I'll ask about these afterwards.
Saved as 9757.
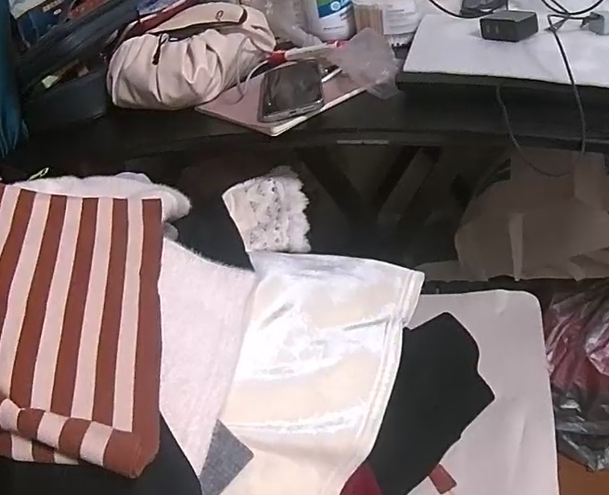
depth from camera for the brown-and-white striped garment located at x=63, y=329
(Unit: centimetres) ~43.0 centimeters
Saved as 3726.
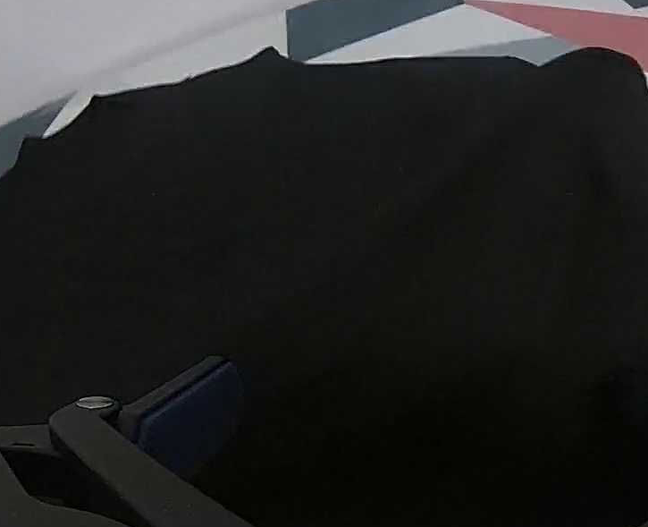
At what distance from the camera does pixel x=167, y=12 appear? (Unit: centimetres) ~41.6 centimeters
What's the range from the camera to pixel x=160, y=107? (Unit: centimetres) ~36.3 centimeters
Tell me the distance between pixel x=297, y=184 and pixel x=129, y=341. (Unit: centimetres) ~9.6 centimeters
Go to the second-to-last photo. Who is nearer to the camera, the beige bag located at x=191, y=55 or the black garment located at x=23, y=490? The black garment
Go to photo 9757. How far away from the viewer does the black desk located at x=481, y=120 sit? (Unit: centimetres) ~66.3 centimeters
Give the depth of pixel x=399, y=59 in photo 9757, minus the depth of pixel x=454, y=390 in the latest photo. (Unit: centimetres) 64.3 centimeters
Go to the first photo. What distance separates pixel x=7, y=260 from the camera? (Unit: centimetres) ~46.3 centimeters
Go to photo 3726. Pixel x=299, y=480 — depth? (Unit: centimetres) ~19.6 centimeters
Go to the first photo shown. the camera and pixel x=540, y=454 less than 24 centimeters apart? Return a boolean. False
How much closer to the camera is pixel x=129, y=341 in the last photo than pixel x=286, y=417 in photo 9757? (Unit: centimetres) 22.2 centimeters
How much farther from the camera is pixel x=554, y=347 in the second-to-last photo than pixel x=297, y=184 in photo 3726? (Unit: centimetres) 72.7 centimeters
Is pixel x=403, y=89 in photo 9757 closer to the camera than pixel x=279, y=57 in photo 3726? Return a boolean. False
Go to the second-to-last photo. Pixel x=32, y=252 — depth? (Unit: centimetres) ~48.0 centimeters
